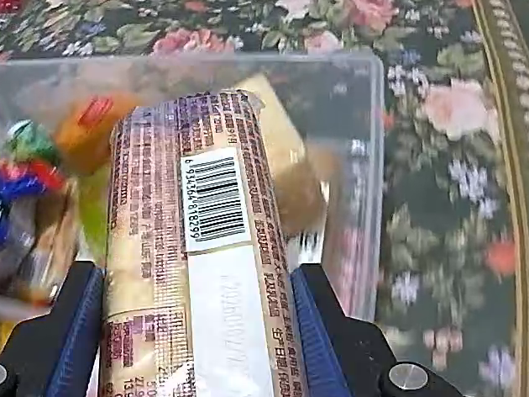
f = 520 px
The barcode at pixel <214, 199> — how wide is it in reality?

1.4 centimeters, roughly.

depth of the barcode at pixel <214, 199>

The camera is 12.1 centimeters from the barcode at pixel <214, 199>.

